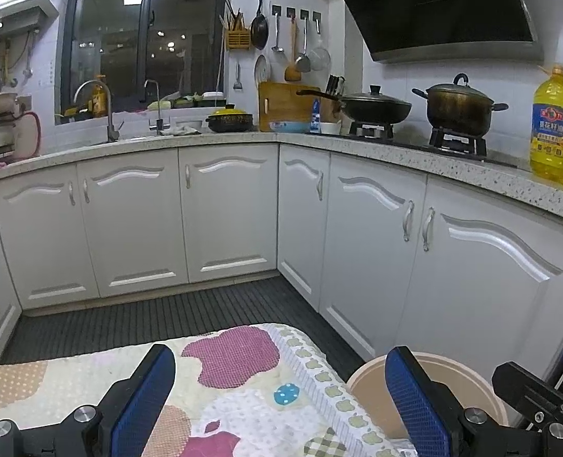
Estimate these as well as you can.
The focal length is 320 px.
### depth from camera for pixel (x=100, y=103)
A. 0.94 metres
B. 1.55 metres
B

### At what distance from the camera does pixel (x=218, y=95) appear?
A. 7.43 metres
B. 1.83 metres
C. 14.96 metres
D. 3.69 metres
B

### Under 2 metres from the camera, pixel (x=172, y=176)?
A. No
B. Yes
B

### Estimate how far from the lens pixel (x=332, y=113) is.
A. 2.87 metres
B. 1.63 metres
B

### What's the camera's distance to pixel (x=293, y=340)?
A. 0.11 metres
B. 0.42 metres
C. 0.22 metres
B

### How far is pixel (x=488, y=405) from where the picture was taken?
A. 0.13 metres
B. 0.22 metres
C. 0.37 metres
C

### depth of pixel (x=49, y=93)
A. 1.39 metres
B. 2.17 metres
A

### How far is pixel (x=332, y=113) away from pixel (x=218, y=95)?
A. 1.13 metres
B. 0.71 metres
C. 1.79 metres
B

